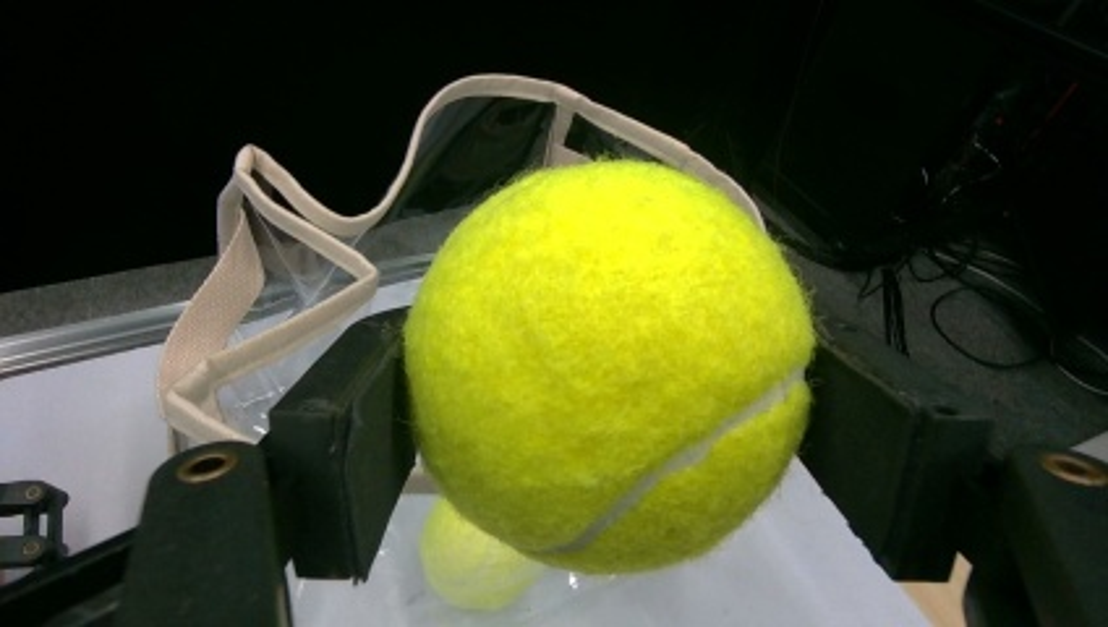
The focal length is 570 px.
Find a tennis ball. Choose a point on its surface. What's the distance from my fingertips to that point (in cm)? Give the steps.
Where the fingertips would meet: at (598, 346), depth ≈ 11.2 cm
Tennis ball: at (610, 333), depth ≈ 7.0 cm
Ahead = object depth − fingertip depth = 7.0 − 11.2 = -4.2 cm
Right of the fingertips ≈ -0.2 cm
Down from the fingertips ≈ -0.4 cm
Total distance = √(ahead² + right² + down²) = √((-4.2)² + (-0.2)² + (-0.4)²) = 4.2 cm
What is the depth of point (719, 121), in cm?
153.3
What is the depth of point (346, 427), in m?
0.068
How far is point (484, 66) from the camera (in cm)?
123.9
